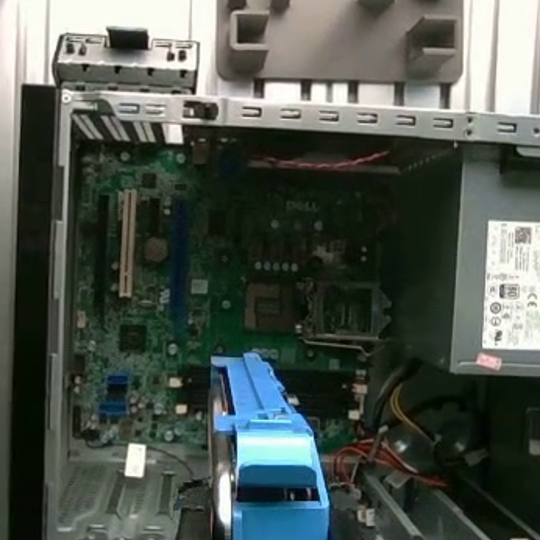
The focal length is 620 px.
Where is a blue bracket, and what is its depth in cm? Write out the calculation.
Position in the image: (283, 498)
Edges: (234, 493), (324, 484)
Span in pixels = √((324 − 234)² + (493 − 484)²) = 90 px
Real span ≈ 2.0 cm
Depth = focal length × real span / span in pixels = 620 × 2.0 / 90 = 13.8 cm
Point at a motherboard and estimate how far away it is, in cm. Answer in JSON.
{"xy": [213, 253], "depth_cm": 50.4}
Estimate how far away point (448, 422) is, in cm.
52.6
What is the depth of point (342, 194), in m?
0.50
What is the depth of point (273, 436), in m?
0.15
